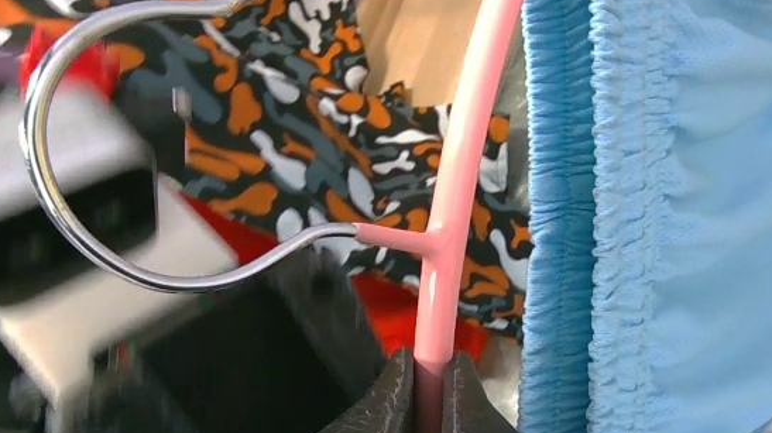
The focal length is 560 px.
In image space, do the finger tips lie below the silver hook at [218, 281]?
yes
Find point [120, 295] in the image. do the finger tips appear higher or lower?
lower
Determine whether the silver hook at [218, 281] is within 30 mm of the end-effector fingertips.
no
